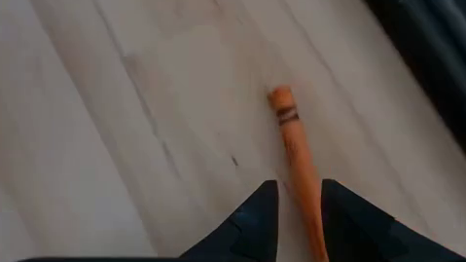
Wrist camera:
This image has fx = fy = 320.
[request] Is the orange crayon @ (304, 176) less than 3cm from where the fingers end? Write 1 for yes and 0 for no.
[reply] 1
